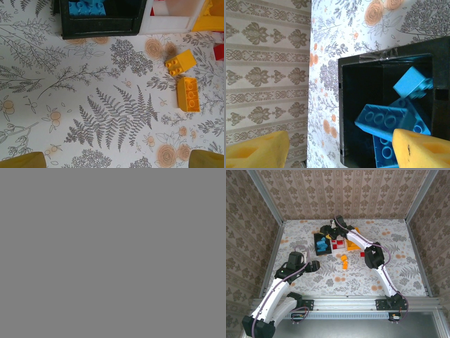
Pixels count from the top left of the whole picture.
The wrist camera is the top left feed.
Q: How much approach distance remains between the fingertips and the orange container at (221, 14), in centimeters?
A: Approximately 33.4 cm.
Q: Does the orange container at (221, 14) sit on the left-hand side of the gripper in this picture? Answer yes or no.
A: No.
